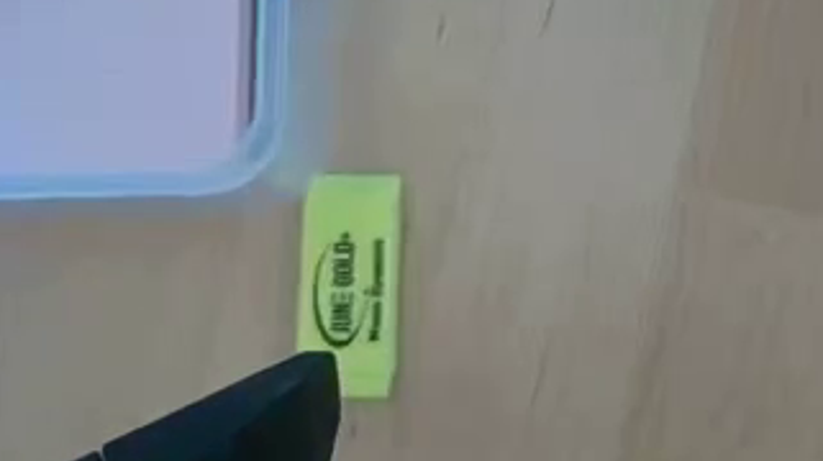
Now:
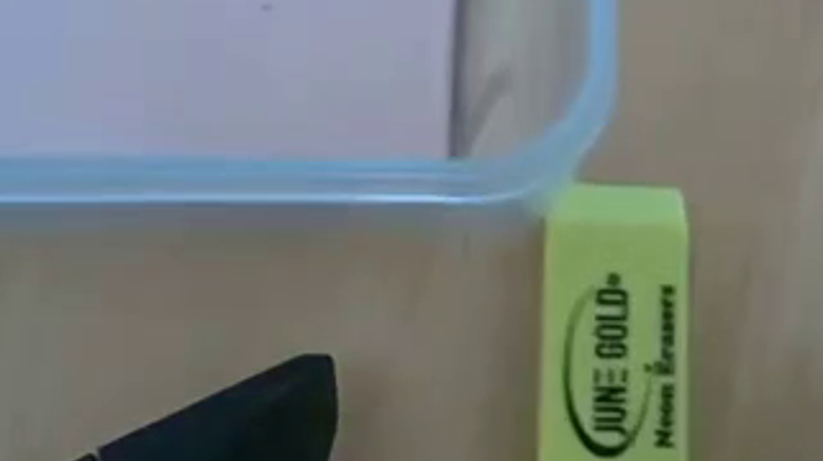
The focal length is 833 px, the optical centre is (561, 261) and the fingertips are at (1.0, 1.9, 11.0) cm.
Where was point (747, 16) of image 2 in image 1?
[449, 55]
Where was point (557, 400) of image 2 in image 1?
[309, 312]
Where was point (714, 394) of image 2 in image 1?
[413, 309]
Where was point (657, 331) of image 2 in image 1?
[372, 268]
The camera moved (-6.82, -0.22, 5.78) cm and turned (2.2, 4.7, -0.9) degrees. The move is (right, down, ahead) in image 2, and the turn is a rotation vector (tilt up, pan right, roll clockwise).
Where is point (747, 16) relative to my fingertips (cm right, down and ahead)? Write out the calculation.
Same point in image 1: (449, 55)
Lens distortion: small
Without the rotation = (449, 55) rotated by (-2.2, -4.7, 0.9) degrees = (383, 84)
Disparity in x = 383 − 747 = -364 px
Pixels from centre = 383 − 561 = -178 px
Depth = (focal length × move right − pixels from centre × move ahead) / disparity = (833 × (-6.82) − (-178) × 5.78) / (-364) = (-5681.06 − (-1028.84)) / (-364) = -4652.22 / (-364) = 12.8 cm
Right of the camera = (x − centre x) × depth / focal length = (747 − 561) × 12.8 / 833 = 2.9 cm
Down from the camera = (y − centre y) × depth / focal length = (16 − 261) × 12.8 / 833 = -3.8 cm
From the fingertips = (right, down, depth) − fingertips = (2.9, -3.8, 12.8) − (1.0, 1.9, 11.0) = (1.9, -5.7, 1.8) cm
Between the fingers? no
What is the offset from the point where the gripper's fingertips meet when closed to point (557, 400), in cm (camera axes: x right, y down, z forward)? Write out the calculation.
Same point in image 1: (309, 312)
Lens distortion: small
Without the rotation = (309, 312) rotated by (-2.2, -4.7, 0.9) degrees = (230, 342)
Disparity in x = 230 − 557 = -327 px
Pixels from centre = 230 − 561 = -331 px
Depth = (focal length × move right − pixels from centre × move ahead) / disparity = (833 × (-6.82) − (-331) × 5.78) / (-327) = (-5681.06 − (-1913.18)) / (-327) = -3767.88 / (-327) = 11.5 cm
Right of the camera = (x − centre x) × depth / focal length = (557 − 561) × 11.5 / 833 = -0.1 cm
Down from the camera = (y − centre y) × depth / focal length = (400 − 261) × 11.5 / 833 = 1.9 cm
From the fingertips = (right, down, depth) − fingertips = (-0.1, 1.9, 11.5) − (1.0, 1.9, 11.0) = (-1.1, 0.0, 0.5) cm
Between the fingers? maybe
